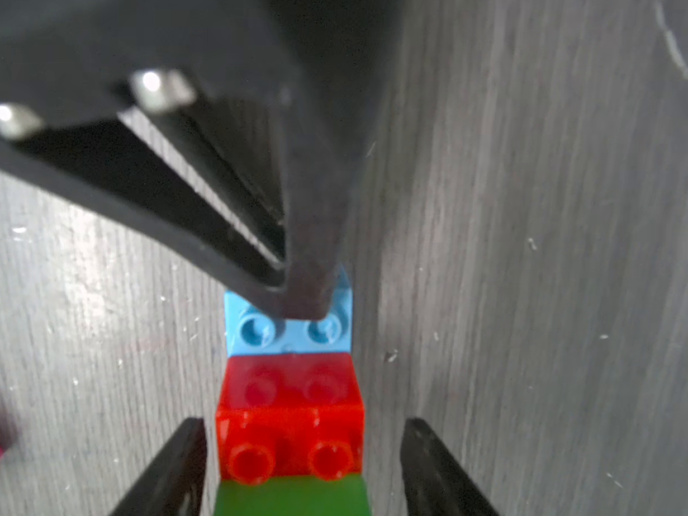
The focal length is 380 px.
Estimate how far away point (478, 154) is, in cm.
10.5
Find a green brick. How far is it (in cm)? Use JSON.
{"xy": [297, 514], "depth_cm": 7.2}
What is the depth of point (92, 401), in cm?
11.6
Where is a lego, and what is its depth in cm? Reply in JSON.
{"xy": [290, 413], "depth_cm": 7.7}
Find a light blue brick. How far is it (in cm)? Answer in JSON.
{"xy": [256, 335], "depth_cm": 8.9}
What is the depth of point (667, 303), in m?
0.12
